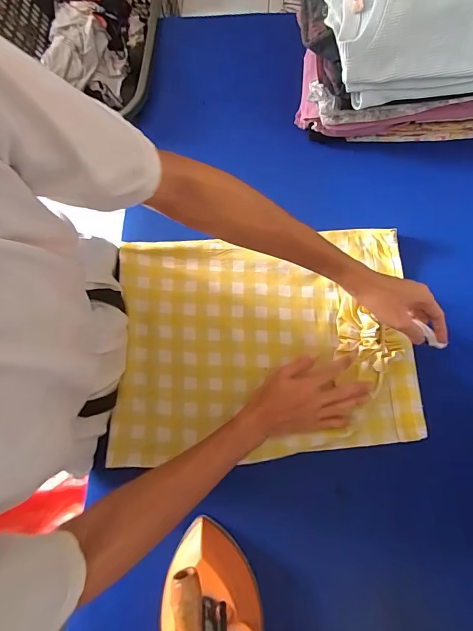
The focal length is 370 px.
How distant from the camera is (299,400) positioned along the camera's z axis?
0.522 meters

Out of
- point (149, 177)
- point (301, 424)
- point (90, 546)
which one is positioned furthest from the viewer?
point (301, 424)

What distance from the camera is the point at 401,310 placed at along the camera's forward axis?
16.40 inches

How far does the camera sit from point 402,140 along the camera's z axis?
23.37 inches

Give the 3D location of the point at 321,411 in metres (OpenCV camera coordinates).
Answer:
(0.124, 0.127, 0.520)

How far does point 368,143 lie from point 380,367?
39.6cm

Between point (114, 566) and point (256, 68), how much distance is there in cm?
77.9

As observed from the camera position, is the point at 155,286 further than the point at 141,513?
Yes

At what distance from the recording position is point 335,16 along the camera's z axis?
1.495 ft

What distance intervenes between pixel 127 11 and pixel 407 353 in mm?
1050

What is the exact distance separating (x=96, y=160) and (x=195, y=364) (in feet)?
1.247

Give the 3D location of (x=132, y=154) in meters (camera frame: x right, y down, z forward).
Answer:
(-0.082, -0.134, 0.299)

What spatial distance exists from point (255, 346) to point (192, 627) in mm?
325

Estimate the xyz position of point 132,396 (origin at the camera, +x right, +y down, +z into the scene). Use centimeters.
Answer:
(-14.7, 11.2, 60.5)

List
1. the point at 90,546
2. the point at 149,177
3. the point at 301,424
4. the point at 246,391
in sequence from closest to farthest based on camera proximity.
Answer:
the point at 149,177, the point at 90,546, the point at 301,424, the point at 246,391

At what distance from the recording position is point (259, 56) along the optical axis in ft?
2.161

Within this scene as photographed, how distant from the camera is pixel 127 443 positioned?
1.976 feet

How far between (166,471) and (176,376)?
0.186 m

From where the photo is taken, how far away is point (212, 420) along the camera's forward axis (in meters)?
0.597

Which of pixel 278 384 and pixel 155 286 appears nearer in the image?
pixel 278 384

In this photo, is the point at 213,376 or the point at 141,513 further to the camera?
the point at 213,376

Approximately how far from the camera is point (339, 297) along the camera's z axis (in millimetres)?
568

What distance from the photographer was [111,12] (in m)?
0.862
